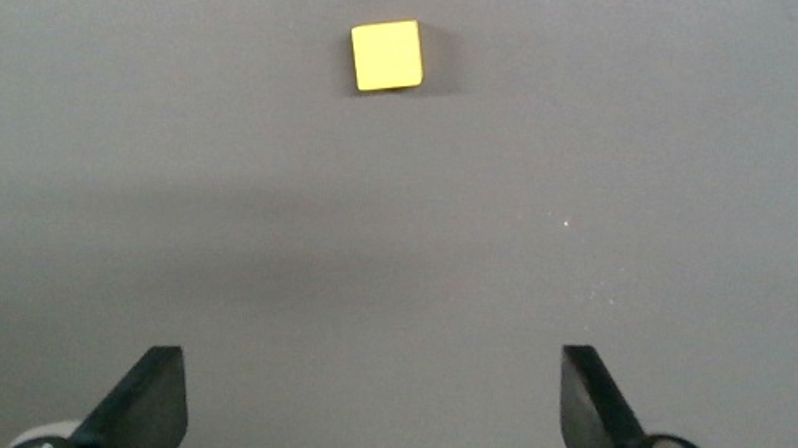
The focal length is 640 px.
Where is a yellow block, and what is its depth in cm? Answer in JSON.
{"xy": [389, 63], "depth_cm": 50.3}
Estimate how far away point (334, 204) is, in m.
0.582
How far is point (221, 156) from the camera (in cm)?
57.9
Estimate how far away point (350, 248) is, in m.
0.589
